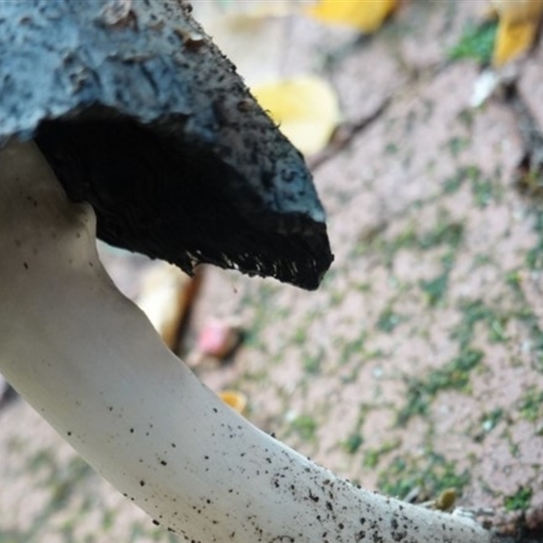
Prompt: In the real world, how wide is the leaf fragment at (302,109)?
Response: 0.9 inches

